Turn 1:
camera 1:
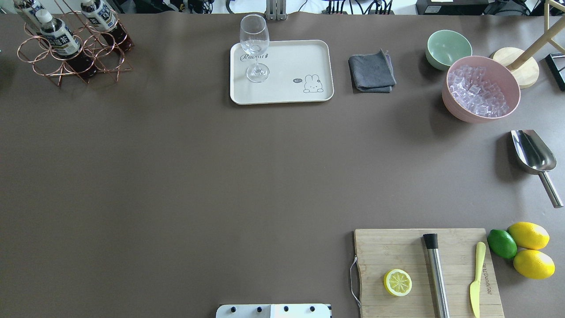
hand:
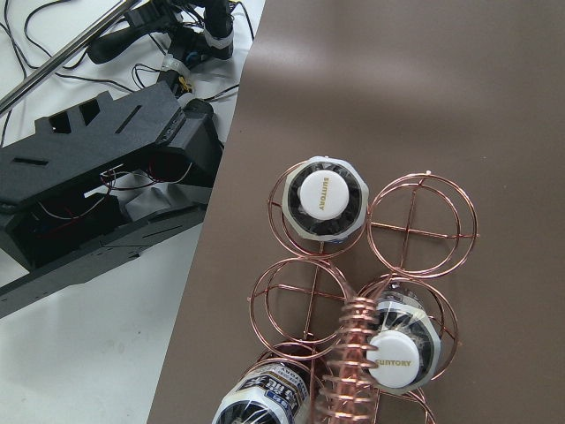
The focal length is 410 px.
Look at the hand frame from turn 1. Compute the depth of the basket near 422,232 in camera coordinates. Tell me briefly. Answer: Around 17.4 inches.
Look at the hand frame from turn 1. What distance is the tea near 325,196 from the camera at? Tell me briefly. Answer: About 10.4 inches.
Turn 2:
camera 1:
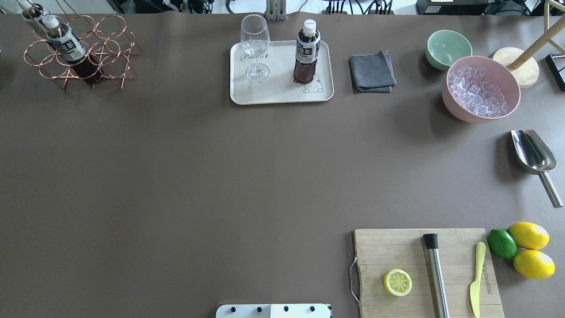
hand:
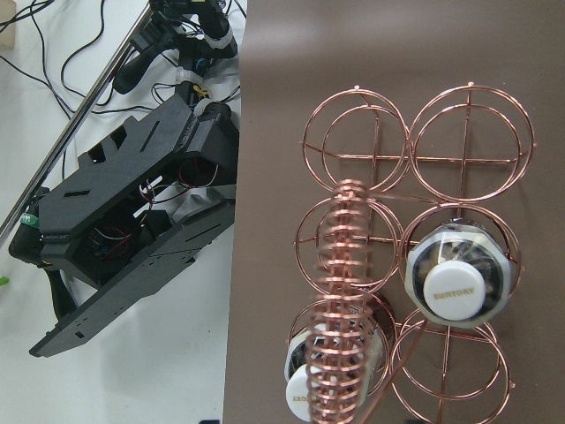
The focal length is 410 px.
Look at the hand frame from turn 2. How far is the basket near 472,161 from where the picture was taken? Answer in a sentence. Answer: Its depth is about 16.0 inches.
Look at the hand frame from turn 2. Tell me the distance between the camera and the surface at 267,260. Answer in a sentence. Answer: That's 19.2 inches.
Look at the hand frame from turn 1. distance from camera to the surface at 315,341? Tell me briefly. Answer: Estimated at 17.4 inches.
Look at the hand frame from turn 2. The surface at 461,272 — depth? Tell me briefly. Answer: 9.8 inches or so.
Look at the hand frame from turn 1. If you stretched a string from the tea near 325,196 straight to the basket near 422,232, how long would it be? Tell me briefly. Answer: roughly 8.6 inches
